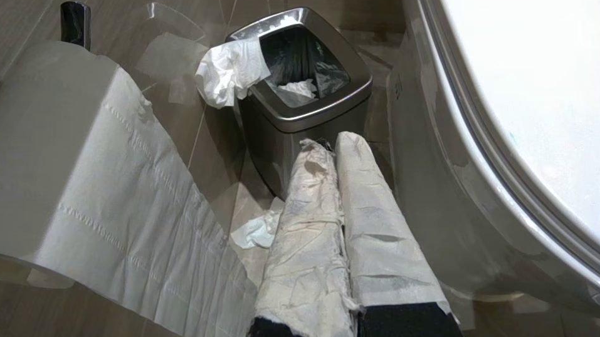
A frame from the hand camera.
Operator: whether pixel (384, 80) is farther from the viewer than pixel (14, 208)
Yes or no?
Robot: Yes.
Operator: Depth to pixel (478, 30), please.
Robot: Approximately 43.2 centimetres.
Operator: Can you tell me which is farther away, pixel (83, 247) or pixel (148, 191)?
Robot: Pixel (148, 191).
Operator: How far is pixel (358, 116) from where the picture was taken?
Robot: Approximately 64.6 centimetres.
Operator: Is pixel (88, 120) nearer than 40 centimetres to the camera or not? Yes or no?
Robot: Yes.
